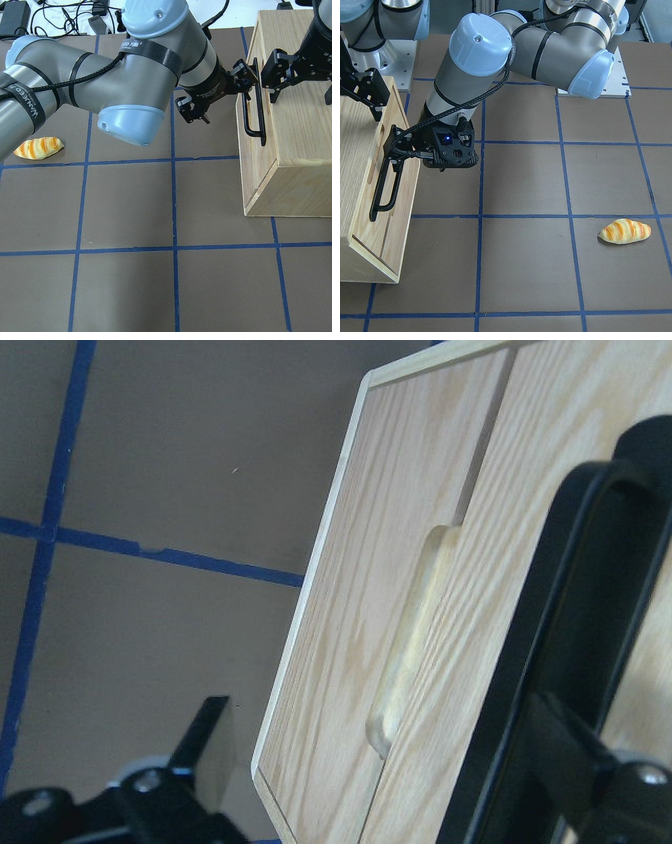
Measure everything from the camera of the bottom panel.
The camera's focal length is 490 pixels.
The handle located at (588, 603) is the target. How far do I shift sideways and vertically to align? (in inches)
=> 2.5 right; 1.4 up
